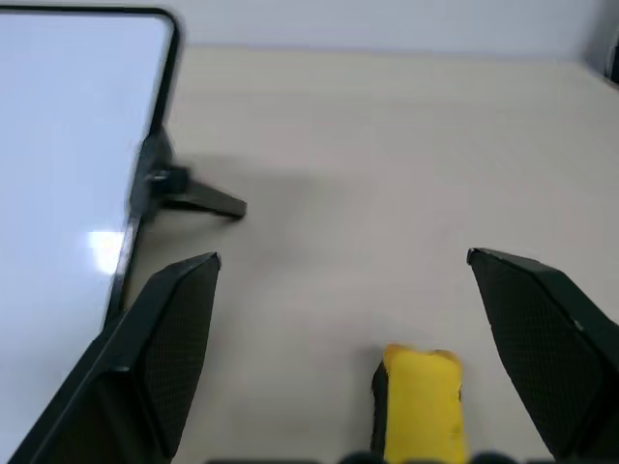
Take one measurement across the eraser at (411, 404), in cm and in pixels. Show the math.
Physical span ~ 3.8 cm
Endpoints: (373, 404), (460, 404)
Apparent span = 460 - 373 = 87 px
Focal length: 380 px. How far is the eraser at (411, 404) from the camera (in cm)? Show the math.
Depth = focal length * physical span / apparent span = 380 * 3.8 / 87 = 16.6 cm
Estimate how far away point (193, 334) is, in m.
0.081
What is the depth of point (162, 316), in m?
0.067
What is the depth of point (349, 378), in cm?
19.6
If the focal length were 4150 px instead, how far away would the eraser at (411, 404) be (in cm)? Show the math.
Depth = focal length * physical span / apparent span = 4150 * 3.8 / 87 = 181.3 cm
